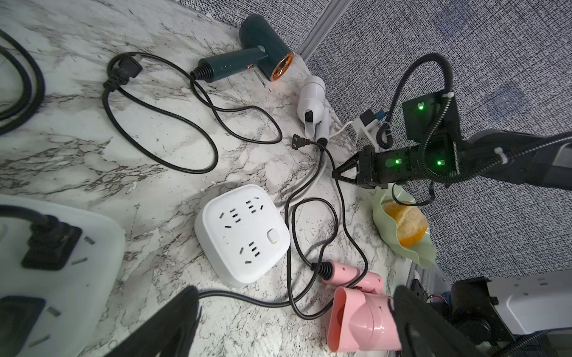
### If the white socket block seen at column 241, row 229 shifted slightly left in the frame, would the horizontal distance between the white socket block seen at column 241, row 229 and the pink blow dryer shrink?
No.

### To tow the pink blow dryer farther from the white socket block seen at column 241, row 229, which way should the robot drag it, left or right?
Right.

### Hooking the black plug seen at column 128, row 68 and towing it rightward across the picture would take it which way, away from the centre or toward the centre?
Toward the centre.

